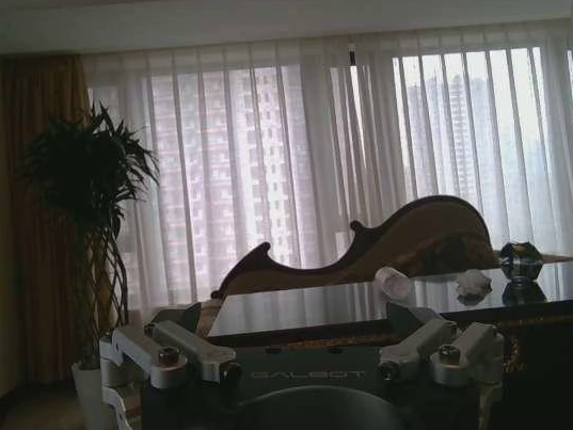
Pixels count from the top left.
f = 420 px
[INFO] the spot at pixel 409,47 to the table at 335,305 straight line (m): 2.79
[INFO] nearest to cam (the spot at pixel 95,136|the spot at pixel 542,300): spot at pixel 542,300
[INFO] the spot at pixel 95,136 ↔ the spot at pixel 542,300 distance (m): 2.07
